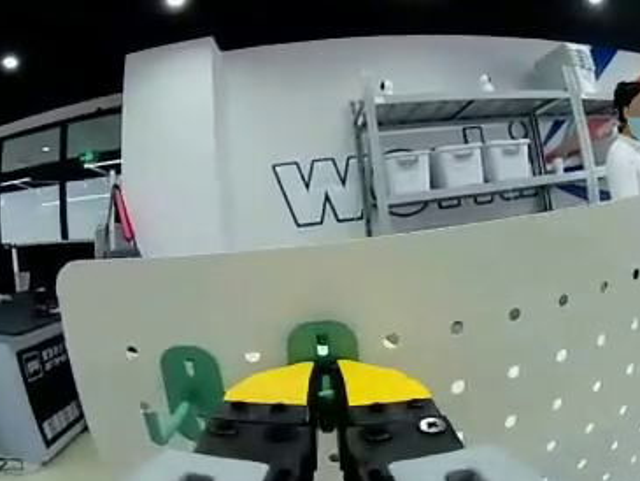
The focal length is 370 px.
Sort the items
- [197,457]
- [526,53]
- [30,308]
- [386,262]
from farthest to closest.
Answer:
1. [526,53]
2. [30,308]
3. [386,262]
4. [197,457]

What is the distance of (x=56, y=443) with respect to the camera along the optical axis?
54.56 inches

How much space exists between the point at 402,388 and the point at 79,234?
146.33 inches

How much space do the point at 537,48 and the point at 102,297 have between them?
360.6 cm

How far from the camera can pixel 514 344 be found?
13.4 centimetres

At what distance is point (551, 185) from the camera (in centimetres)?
251.5

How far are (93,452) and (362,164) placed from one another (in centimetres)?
254.3

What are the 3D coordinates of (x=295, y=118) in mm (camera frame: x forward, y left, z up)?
(2565, 178, 874)

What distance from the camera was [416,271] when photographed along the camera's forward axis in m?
0.132

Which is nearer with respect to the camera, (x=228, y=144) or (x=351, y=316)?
(x=351, y=316)

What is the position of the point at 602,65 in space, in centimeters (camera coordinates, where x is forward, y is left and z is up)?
(257.4, -283.8, 160.4)

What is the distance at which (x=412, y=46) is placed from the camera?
2565 millimetres

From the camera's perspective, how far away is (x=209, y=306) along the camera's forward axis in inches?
5.22

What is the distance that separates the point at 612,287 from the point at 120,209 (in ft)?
8.208

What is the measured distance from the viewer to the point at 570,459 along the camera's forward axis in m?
0.136

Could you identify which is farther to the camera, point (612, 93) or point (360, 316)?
point (612, 93)

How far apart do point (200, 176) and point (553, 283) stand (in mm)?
2348

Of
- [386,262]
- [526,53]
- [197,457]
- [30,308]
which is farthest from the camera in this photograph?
[526,53]

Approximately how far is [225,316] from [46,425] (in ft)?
6.780

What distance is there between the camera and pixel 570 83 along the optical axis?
6.224 feet

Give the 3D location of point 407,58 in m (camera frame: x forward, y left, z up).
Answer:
(2.566, -0.690, 1.388)

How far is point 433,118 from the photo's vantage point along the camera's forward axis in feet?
7.870

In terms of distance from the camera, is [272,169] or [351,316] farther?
[272,169]
